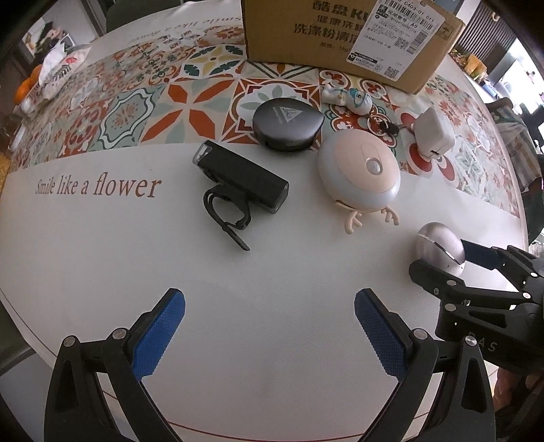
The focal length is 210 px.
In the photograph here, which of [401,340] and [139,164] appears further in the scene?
[139,164]

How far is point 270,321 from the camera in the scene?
0.141 metres

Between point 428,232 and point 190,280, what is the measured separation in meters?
0.192

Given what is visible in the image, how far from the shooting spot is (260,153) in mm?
167

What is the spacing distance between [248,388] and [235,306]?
0.071 metres

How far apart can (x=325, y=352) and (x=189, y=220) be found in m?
0.147

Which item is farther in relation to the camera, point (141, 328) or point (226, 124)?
point (226, 124)

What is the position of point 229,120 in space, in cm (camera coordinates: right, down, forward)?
(-3.8, -10.4, 17.5)

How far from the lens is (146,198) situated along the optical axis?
158 mm

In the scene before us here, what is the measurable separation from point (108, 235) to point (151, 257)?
57mm

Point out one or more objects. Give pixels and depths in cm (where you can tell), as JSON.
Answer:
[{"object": "pink-and-blue deer lamp", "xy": [359, 177], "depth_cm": 13.1}, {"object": "figurine keychain", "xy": [354, 99], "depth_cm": 15.9}, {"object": "black bike light", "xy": [241, 180], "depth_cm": 13.4}, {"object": "dark round case", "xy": [287, 124], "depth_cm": 14.3}, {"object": "cardboard box", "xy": [340, 34]}, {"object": "white bag", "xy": [61, 68]}]

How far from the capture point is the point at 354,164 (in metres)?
0.132

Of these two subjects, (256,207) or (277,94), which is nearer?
(256,207)

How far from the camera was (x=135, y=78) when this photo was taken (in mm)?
197

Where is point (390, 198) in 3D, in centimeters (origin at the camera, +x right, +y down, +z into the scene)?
(9.0, -2.4, 13.6)

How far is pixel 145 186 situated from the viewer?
161mm

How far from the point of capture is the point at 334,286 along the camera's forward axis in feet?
0.480

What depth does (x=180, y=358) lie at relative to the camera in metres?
0.133
